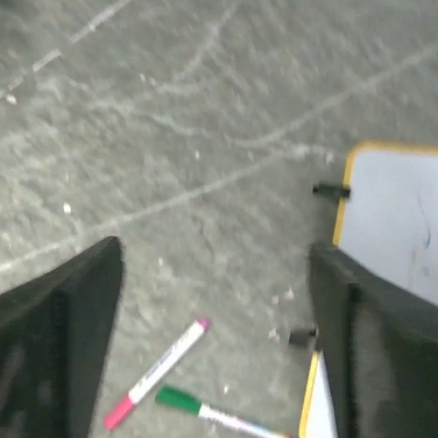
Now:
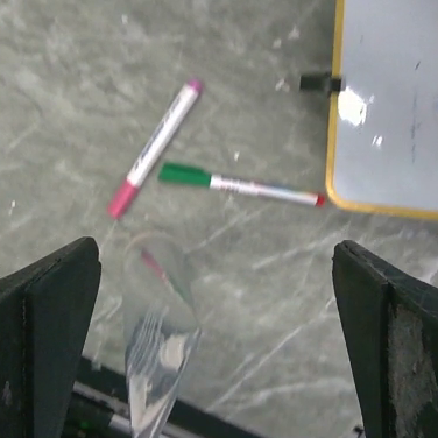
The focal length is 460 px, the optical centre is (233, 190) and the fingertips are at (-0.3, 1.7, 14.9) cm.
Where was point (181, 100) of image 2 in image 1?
[189, 334]
